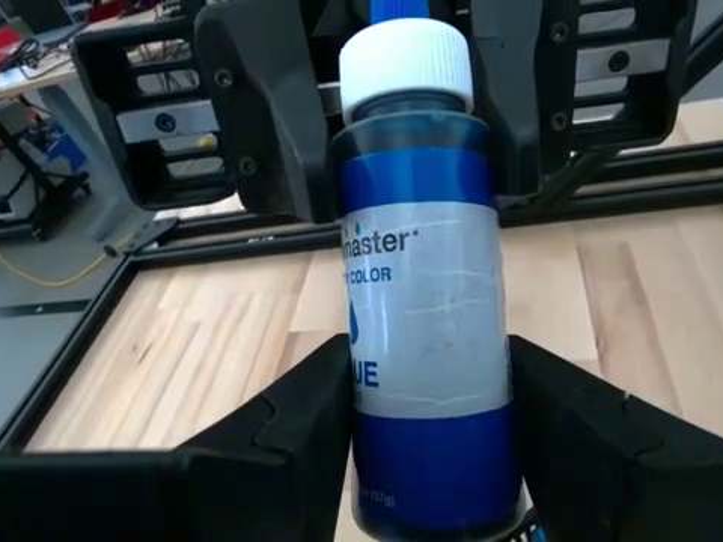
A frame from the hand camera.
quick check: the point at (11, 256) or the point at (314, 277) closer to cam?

The point at (314, 277).

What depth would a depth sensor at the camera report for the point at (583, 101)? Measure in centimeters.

About 16.2 centimetres.

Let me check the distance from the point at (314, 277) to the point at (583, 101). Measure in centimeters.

About 39.5 centimetres.

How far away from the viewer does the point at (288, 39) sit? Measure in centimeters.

About 11.9 centimetres.

